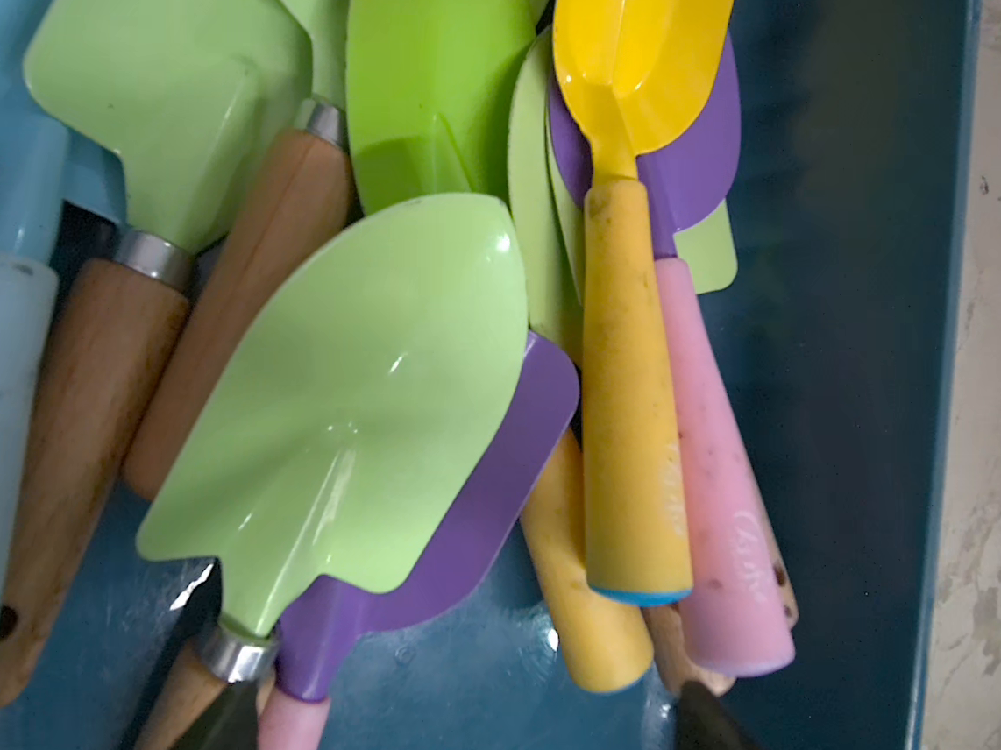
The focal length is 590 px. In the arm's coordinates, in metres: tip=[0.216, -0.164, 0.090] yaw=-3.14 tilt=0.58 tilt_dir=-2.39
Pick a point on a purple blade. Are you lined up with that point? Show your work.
Purple blade: at (336, 612)
Going straight down, the gripper lands at: (371, 521)
Gap right in the picture ≈ -0.009 m
Gap up in the picture ≈ -0.023 m
Picture right, in the arm's axes = (cos(yaw), sin(yaw)) = (cos(-3.14), sin(-3.14)) = (-1.000, -0.002)
Picture up, in the arm's axes = (-sin(yaw), cos(yaw)) = (0.002, -1.000)
Move = gap right × picture right + gap up × picture up = -0.009 × (-1.000, -0.002) + (-0.023) × (0.002, -1.000) = (0.009, 0.023) m
Target = tip + move = (0.216, -0.164) + (0.009, 0.023) = (0.225, -0.141) m
Distance to move = √(0.009² + 0.023²) = 0.025 m
Lined up (within 0.02 m)? 0.025 ≥ 0.02, so no
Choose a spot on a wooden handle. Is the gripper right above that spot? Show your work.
Wooden handle: at (301, 200)
Going straight down, the gripper lands at: (371, 521)
Gap right in the picture ≈ -0.017 m
Gap up in the picture ≈ 0.074 m
Picture right, in the arm's axes = (cos(yaw), sin(yaw)) = (cos(-3.14), sin(-3.14)) = (-1.000, -0.002)
Picture up, in the arm's axes = (-sin(yaw), cos(yaw)) = (0.002, -1.000)
Move = gap right × picture right + gap up × picture up = -0.017 × (-1.000, -0.002) + 0.074 × (0.002, -1.000) = (0.017, -0.074) m
Target = tip + move = (0.216, -0.164) + (0.017, -0.074) = (0.233, -0.238) m
Distance to move = √(0.017² + (-0.074)²) = 0.076 m
Lined up (within 0.02 m)? 0.076 ≥ 0.02, so no
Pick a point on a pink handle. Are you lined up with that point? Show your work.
Pink handle: at (739, 641)
Going straight down, the gripper lands at: (371, 521)
Gap right in the picture ≈ 0.076 m
Gap up in the picture ≈ -0.023 m
Picture right, in the arm's axes = (cos(yaw), sin(yaw)) = (cos(-3.14), sin(-3.14)) = (-1.000, -0.002)
Picture up, in the arm's axes = (-sin(yaw), cos(yaw)) = (0.002, -1.000)
Move = gap right × picture right + gap up × picture up = 0.076 × (-1.000, -0.002) + (-0.023) × (0.002, -1.000) = (-0.076, 0.023) m
Target = tip + move = (0.216, -0.164) + (-0.076, 0.023) = (0.140, -0.141) m
Distance to move = √((-0.076)² + 0.023²) = 0.079 m
Lined up (within 0.02 m)? 0.079 ≥ 0.02, so no
